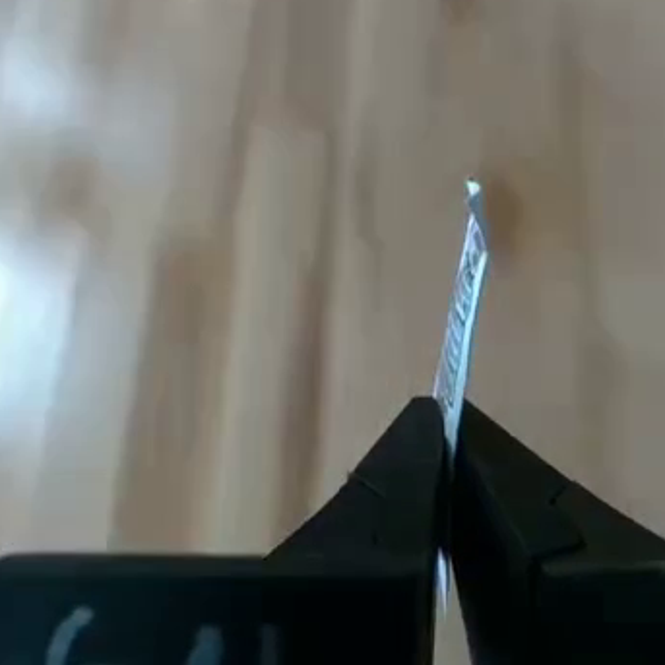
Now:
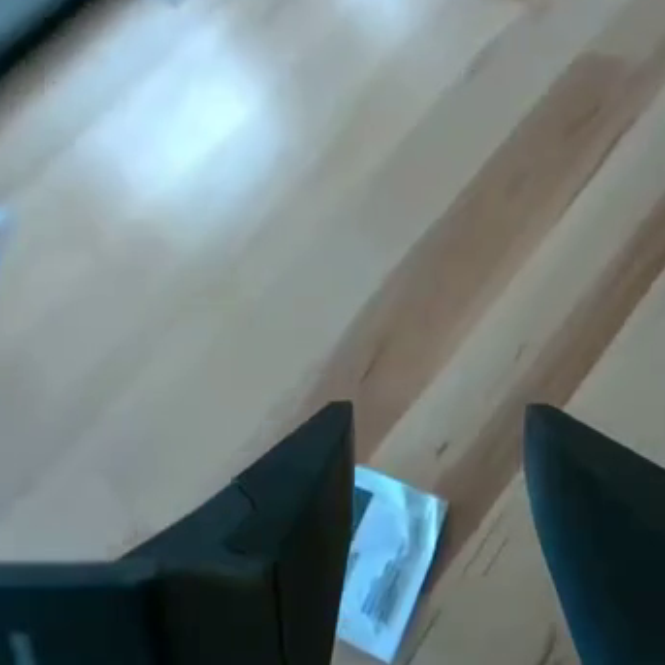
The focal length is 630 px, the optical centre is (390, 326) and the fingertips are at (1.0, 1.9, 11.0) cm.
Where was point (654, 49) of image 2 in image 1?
[214, 209]
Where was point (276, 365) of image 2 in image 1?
out of view
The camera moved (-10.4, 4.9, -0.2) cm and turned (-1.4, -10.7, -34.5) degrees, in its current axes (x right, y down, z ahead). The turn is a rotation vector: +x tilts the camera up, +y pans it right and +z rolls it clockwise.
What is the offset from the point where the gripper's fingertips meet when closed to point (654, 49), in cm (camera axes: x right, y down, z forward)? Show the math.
Same point in image 1: (214, 209)
Lens distortion: small
With the camera's turn undone = (214, 209) rotated by (1.4, 10.7, 34.5) degrees = (427, 153)
Parallax in x = 427 - 654 = -227 px
Pixels from centre = 427 - 390 = 37 px
Depth = (focal length * move right - pixels from centre * move ahead) / parallax = (630 * (-10.4) - 37 * (-0.2)) / (-227) = (-6552 - (-7.4)) / (-227) = -6544.6 / (-227) = 28.8 cm
Right of the camera: about 12.2 cm
Down from the camera: about -12.8 cm
Offset = (right, down, depth) - fingertips = (12.2, -12.8, 28.8) - (1.0, 1.9, 11.0) = (11.2, -14.7, 17.8) cm
Is that point where the fingertips would close? no
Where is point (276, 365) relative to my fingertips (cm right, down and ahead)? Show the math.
Same point in image 1: out of view, so can't triangulate
Estimated depth: about 25.1 cm
Right of the camera = (x - centre x) * depth / focal length = (276 - 390) * 25.1 / 630 = -4.5 cm
Down from the camera = (y - centre y) * depth / focal length = (365 - 326) * 25.1 / 630 = 1.6 cm
Offset = (right, down, depth) - fingertips = (-4.5, 1.6, 25.1) - (1.0, 1.9, 11.0) = (-5.5, -0.3, 14.1) cm
Is that point where the fingertips would close? no
